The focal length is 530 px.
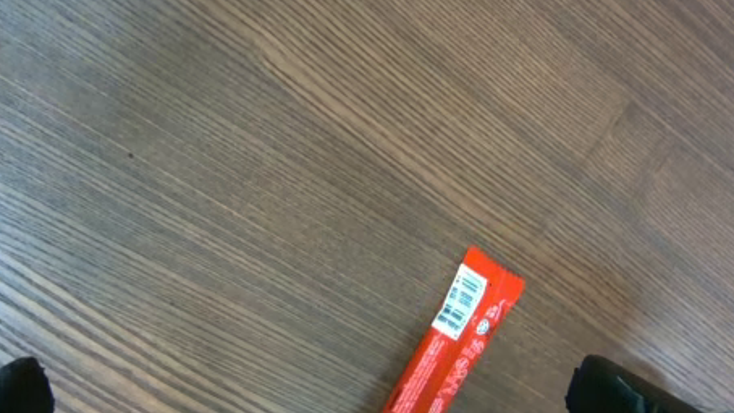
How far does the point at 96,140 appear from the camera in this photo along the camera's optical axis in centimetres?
20.2

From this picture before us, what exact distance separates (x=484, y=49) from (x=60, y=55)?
183 millimetres

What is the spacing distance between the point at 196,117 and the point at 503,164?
0.145 metres

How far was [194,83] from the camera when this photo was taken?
0.211m

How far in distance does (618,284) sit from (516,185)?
0.082 meters

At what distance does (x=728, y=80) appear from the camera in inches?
11.59

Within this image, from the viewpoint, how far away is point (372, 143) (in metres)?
0.238

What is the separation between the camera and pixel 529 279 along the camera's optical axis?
0.890 feet

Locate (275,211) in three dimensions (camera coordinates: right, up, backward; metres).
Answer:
(-0.040, -0.002, -0.228)

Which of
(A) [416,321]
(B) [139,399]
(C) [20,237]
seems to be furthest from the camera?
(A) [416,321]

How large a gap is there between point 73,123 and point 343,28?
119mm

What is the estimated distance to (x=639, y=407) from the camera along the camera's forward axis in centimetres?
8.1

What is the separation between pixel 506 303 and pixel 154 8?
0.685 ft

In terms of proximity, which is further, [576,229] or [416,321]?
[576,229]

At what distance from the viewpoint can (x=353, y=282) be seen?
0.797 feet

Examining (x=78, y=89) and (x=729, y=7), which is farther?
(x=729, y=7)

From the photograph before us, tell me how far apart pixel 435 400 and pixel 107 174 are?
7.12 inches

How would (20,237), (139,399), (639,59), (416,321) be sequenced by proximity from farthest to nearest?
1. (639,59)
2. (416,321)
3. (139,399)
4. (20,237)

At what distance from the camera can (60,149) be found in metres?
0.198

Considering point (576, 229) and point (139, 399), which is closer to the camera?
point (139, 399)

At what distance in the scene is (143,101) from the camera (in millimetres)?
206

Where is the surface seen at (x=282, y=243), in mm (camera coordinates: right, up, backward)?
(-38, -16, -230)

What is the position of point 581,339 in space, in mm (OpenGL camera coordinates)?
(111, -69, -286)
